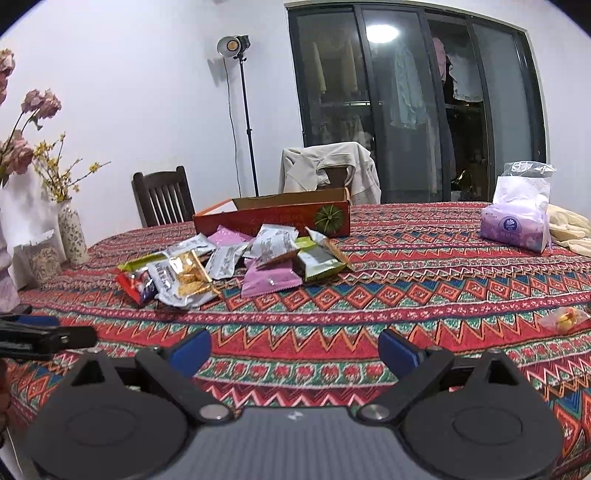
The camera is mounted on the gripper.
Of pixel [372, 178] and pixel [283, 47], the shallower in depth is pixel [372, 178].
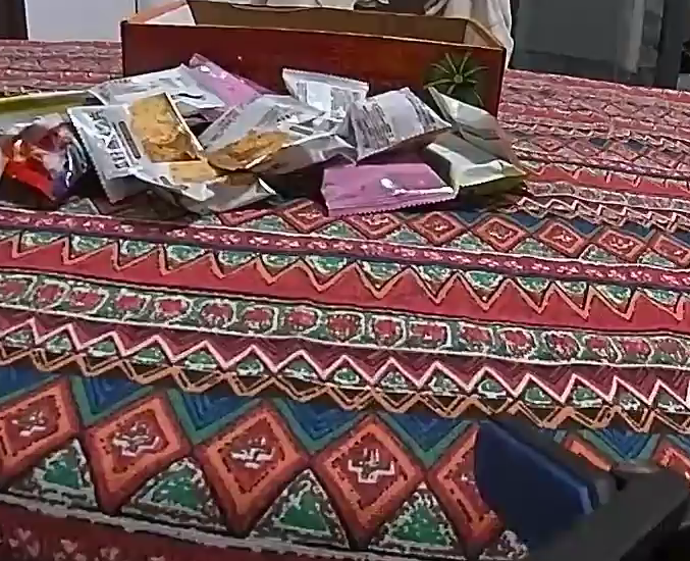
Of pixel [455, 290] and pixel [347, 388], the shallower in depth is pixel [347, 388].
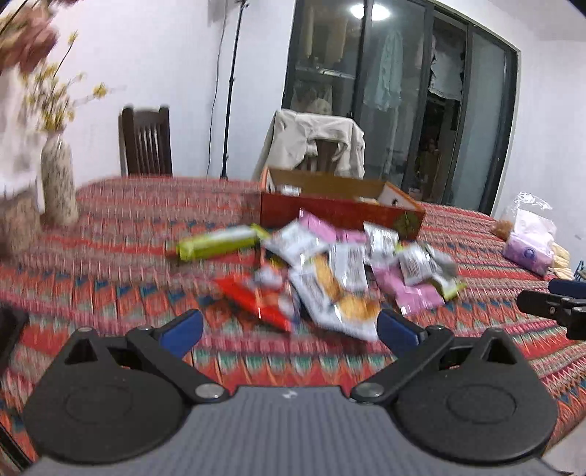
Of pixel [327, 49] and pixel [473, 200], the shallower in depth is pixel [327, 49].
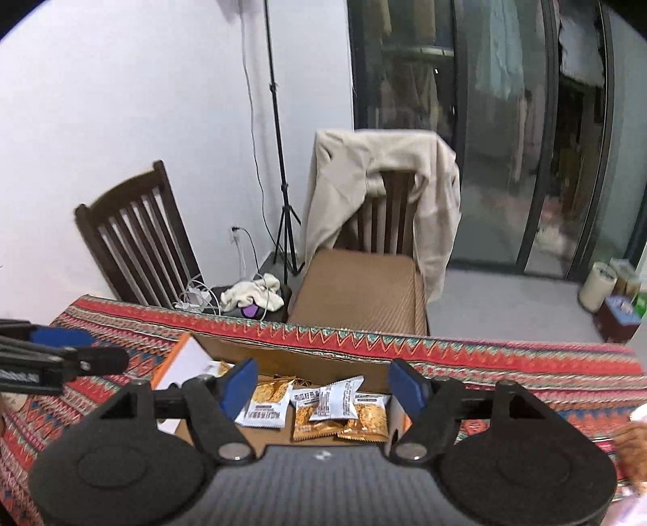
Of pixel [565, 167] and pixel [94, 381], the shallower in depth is pixel [94, 381].
